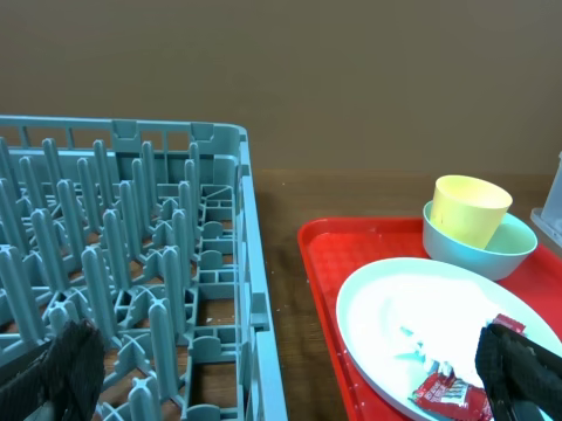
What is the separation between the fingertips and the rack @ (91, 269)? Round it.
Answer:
21 centimetres
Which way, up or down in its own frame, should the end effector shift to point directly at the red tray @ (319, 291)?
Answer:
down
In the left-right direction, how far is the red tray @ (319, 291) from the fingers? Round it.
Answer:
right 3 centimetres
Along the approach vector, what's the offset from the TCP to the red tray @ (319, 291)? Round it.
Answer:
21 centimetres
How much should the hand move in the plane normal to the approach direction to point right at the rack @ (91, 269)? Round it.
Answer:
left 14 centimetres / down 8 centimetres
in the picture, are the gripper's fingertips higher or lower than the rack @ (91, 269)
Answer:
lower
